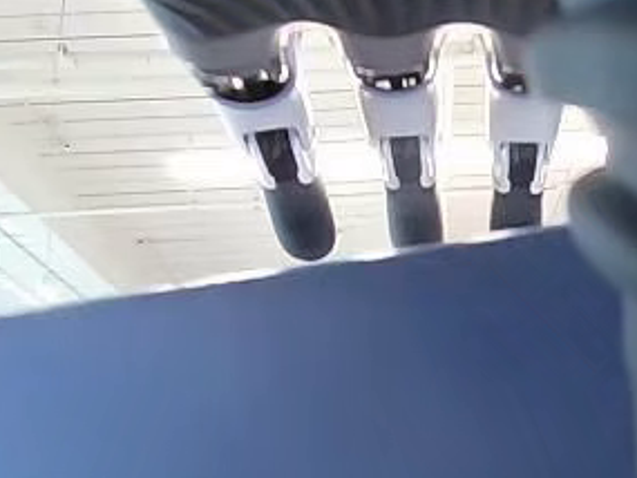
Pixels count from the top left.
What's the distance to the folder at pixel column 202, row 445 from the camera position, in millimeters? 95 millimeters
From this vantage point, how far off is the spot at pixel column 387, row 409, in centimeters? 9.0 centimeters
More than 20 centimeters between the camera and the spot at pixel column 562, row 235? no
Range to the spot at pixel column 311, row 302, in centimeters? 9.8 centimeters
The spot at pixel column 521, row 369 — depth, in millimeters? 84 millimeters
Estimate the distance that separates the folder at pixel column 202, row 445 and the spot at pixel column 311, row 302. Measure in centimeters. 2.4 centimeters
